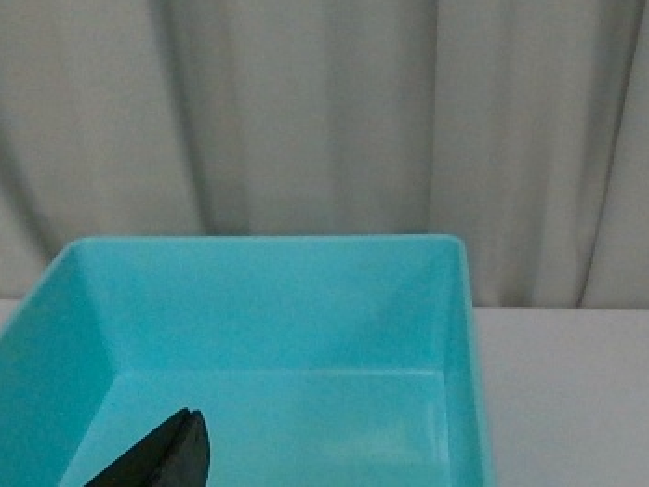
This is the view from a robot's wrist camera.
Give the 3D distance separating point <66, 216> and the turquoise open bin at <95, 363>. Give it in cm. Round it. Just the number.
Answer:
13
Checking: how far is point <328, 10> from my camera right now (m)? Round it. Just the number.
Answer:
0.45
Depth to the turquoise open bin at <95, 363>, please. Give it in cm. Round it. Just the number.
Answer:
49
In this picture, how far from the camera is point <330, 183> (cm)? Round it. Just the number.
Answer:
51
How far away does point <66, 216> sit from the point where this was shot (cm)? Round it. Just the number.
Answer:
56
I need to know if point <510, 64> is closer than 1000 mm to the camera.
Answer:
yes
